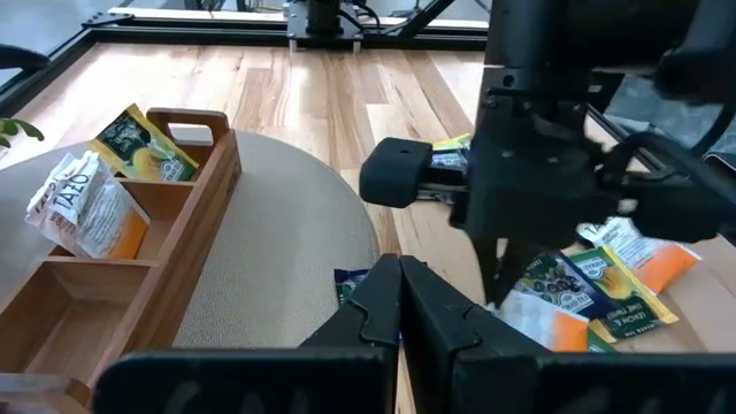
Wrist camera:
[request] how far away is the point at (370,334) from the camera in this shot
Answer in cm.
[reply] 6.2
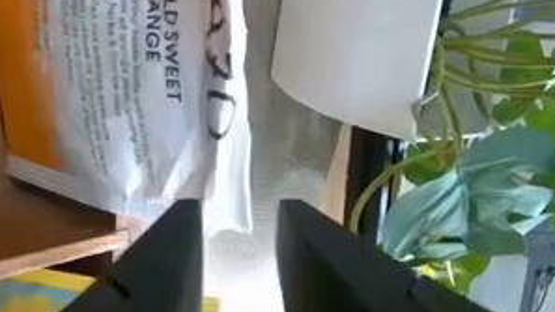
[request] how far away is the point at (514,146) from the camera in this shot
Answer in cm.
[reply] 17.3
